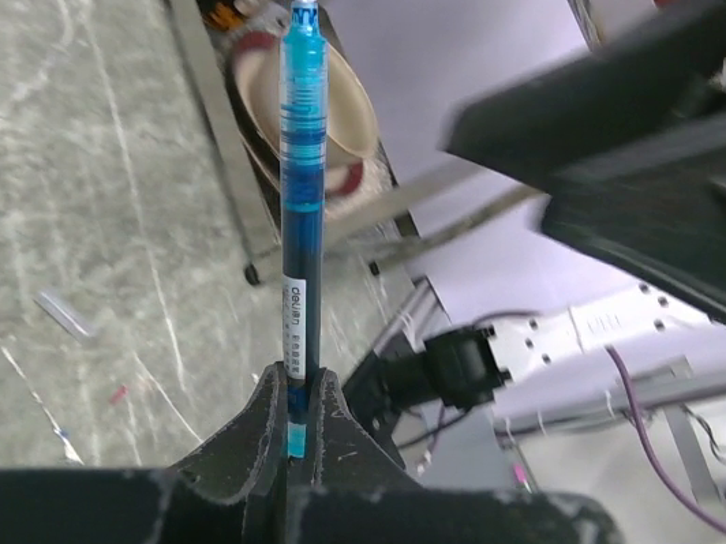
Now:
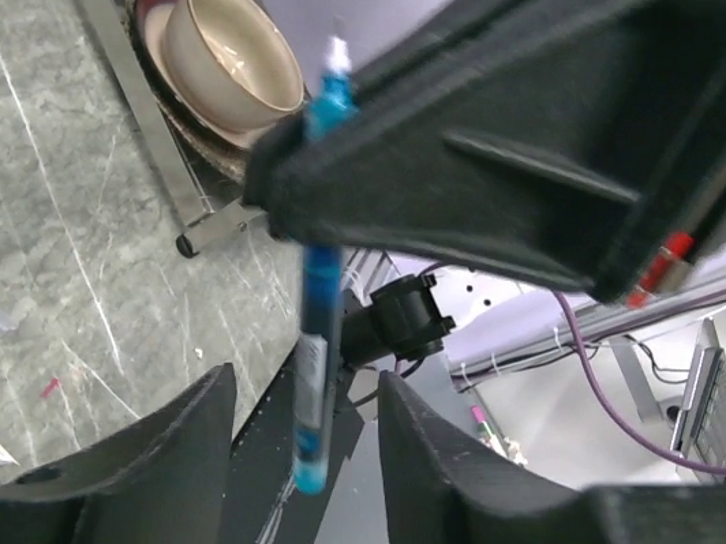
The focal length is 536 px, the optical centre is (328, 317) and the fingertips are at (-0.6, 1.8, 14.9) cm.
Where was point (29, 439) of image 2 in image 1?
[95, 441]
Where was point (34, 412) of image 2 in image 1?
[102, 416]
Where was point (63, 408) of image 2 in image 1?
[127, 415]
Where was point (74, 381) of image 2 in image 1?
[140, 391]
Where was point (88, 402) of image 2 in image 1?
[150, 413]
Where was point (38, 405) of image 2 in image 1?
[106, 410]
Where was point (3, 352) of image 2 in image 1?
[81, 356]
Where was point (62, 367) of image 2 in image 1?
[130, 376]
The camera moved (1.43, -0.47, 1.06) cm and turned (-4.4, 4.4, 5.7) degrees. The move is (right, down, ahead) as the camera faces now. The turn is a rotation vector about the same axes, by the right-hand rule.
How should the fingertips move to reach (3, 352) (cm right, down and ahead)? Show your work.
Match in image 1: (81, 356)
Lens distortion: small, but there's too little parallax to triangulate reliably
Depth by eye ≈ 32.1 cm
Right of the camera ≈ -19.7 cm
Down from the camera ≈ 2.1 cm
Offset = (right, down, depth) - fingertips = (-19.7, 2.1, 32.1) - (-0.6, 1.8, 14.9) = (-19.1, 0.3, 17.2) cm
Would closing now pinch that exact spot? no
